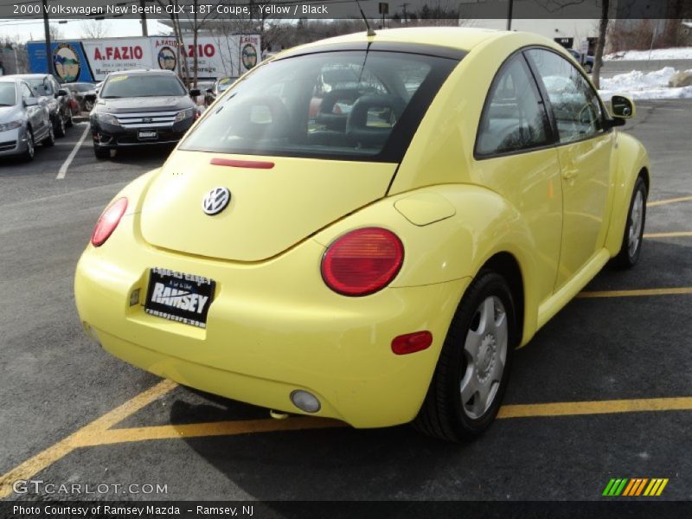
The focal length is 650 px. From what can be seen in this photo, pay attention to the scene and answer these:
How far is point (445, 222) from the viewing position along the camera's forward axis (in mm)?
2436

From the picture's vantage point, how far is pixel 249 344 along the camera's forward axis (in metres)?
2.31

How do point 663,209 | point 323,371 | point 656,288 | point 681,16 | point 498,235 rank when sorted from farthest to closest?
point 681,16, point 663,209, point 656,288, point 498,235, point 323,371

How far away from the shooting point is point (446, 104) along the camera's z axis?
2.76 metres

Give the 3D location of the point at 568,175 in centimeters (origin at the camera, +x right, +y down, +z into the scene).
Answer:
(115, -44, 338)

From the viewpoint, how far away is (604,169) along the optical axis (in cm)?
394

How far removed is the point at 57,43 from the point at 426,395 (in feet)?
135

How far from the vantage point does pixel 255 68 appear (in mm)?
3697

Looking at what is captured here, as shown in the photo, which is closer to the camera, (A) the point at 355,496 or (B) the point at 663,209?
(A) the point at 355,496

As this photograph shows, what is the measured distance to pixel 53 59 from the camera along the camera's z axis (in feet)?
124

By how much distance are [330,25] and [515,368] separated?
70714 mm

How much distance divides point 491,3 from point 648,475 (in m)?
63.6

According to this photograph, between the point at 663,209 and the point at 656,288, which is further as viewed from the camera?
the point at 663,209

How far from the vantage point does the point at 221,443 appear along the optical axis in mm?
2854

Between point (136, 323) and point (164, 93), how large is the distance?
11031 millimetres

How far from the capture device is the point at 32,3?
144 ft

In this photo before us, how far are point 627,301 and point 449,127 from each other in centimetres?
235

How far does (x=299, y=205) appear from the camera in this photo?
99.0 inches

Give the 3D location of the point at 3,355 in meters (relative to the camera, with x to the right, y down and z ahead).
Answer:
(-1.97, 0.55, 3.76)

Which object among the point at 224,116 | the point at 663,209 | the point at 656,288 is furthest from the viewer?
the point at 663,209

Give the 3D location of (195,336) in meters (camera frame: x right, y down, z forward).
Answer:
(-0.56, 0.29, 2.42)

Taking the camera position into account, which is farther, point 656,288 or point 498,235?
point 656,288

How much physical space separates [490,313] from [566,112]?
4.81 ft
